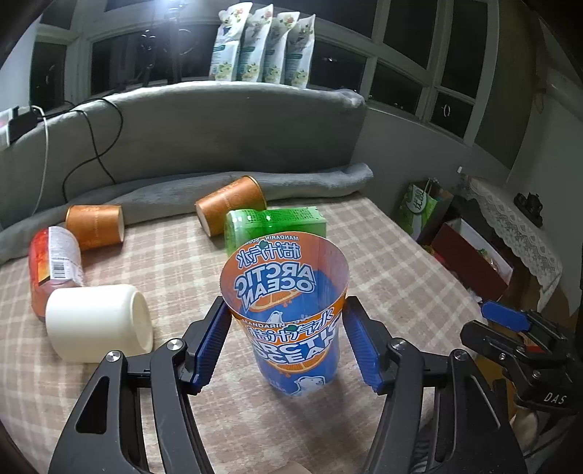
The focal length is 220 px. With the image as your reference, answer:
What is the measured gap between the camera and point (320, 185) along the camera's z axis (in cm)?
39.7

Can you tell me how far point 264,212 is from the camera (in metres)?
0.262

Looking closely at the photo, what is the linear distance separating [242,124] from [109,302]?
1.054 feet

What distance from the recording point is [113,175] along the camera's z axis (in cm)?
27.5

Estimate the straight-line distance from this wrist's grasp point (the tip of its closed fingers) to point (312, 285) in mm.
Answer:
23

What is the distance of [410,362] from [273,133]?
39.0 centimetres

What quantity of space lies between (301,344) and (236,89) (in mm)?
357

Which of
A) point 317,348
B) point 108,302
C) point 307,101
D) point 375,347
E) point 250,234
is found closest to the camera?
point 375,347

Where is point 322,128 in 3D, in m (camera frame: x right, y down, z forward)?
(0.069, -0.223, 0.398)

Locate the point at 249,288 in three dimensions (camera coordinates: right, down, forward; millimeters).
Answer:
(-24, 29, 138)

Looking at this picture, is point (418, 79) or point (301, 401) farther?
point (418, 79)

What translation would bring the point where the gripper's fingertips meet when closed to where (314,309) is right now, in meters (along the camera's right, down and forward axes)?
(0.019, 0.012, 0.021)

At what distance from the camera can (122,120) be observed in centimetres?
23.0

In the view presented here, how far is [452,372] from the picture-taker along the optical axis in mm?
54

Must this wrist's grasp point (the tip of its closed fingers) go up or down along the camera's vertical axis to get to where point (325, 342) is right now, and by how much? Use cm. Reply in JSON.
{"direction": "down", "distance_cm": 1.9}

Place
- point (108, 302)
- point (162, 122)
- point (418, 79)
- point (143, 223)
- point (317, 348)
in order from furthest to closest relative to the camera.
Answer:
point (418, 79)
point (143, 223)
point (162, 122)
point (108, 302)
point (317, 348)

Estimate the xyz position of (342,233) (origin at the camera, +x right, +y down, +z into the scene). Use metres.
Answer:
(0.090, -0.015, 0.357)

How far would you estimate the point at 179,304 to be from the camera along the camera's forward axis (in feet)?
0.726

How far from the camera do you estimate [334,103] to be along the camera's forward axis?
14.50 inches

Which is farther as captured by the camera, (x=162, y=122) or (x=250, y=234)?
(x=162, y=122)

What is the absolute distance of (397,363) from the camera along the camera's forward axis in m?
0.067

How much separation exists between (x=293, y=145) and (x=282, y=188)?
9.9 centimetres

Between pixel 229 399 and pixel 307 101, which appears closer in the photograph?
pixel 229 399

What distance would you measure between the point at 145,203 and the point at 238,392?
0.289 meters

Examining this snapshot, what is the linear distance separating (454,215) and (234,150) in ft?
2.672

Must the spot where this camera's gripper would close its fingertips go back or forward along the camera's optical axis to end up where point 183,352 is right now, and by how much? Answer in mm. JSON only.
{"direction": "back", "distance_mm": 59}

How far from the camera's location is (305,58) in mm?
419
